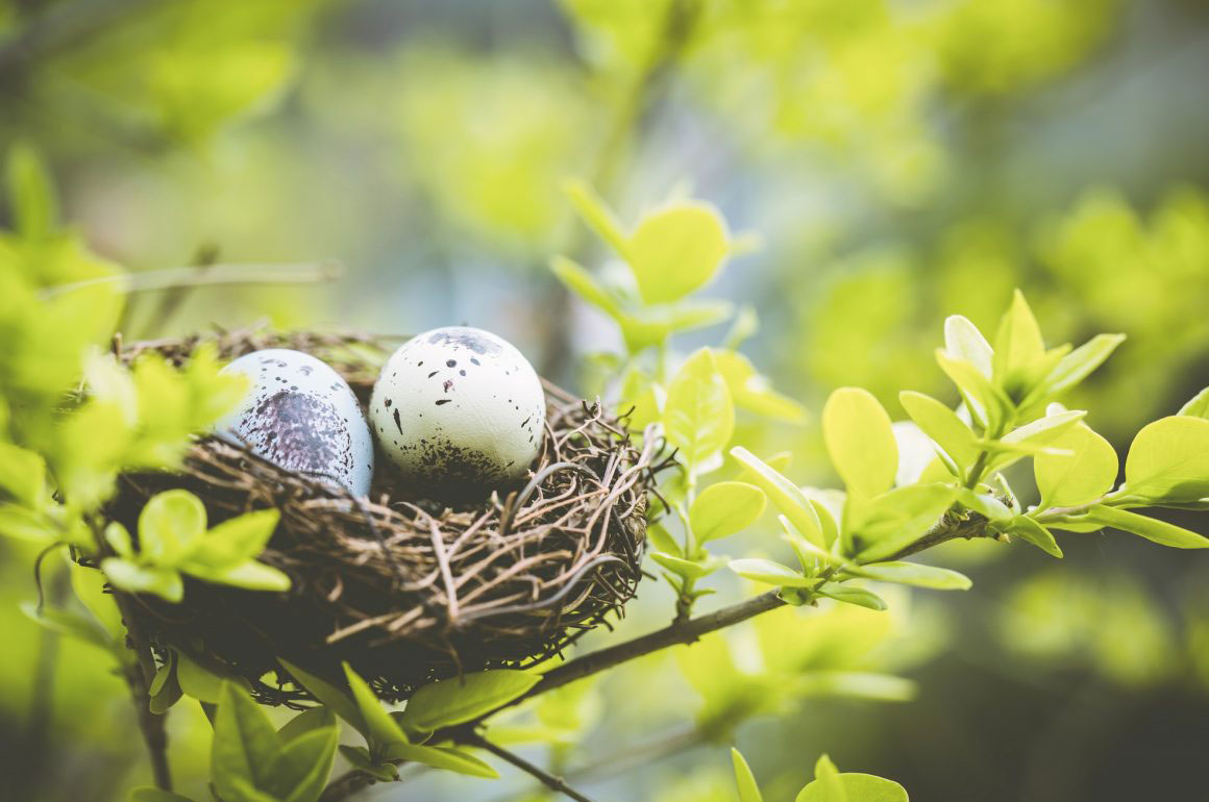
the surface at (5, 372) vs the speckled egg @ (459, 409) closest = surface at (5, 372)
distance camera to the surface at (443, 435) (cm) = 14.5
shallower of the surface at (434, 619) and the surface at (694, 391) = surface at (434, 619)
Distance (the surface at (694, 391), the speckled egg @ (459, 409)) (cm) = 3.9
